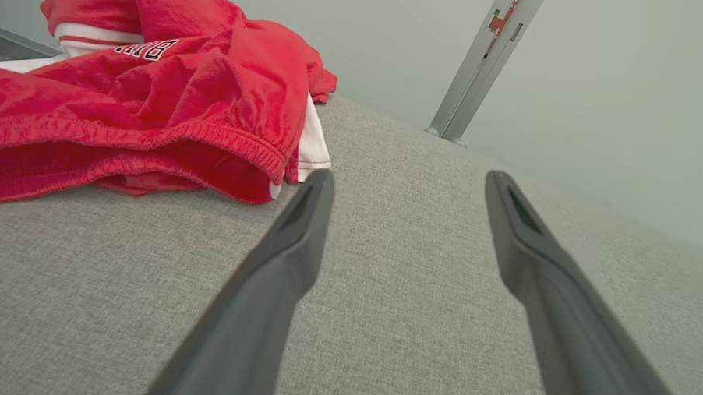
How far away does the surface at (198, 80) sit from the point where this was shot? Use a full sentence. The surface at (198, 80) lies at roughly 24.9 cm from the camera.
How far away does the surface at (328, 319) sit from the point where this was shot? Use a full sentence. The surface at (328, 319) lies at roughly 23.3 cm from the camera.
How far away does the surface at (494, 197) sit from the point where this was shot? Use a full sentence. The surface at (494, 197) lies at roughly 9.6 cm from the camera.
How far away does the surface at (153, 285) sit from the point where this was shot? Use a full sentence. The surface at (153, 285) lies at roughly 21.9 cm from the camera.
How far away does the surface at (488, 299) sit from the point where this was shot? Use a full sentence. The surface at (488, 299) lies at roughly 27.7 cm from the camera.
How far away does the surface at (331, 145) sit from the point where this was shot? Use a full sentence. The surface at (331, 145) lies at roughly 36.5 cm from the camera.
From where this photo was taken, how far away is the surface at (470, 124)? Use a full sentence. The distance from the camera to the surface at (470, 124) comes out to 76.8 cm.
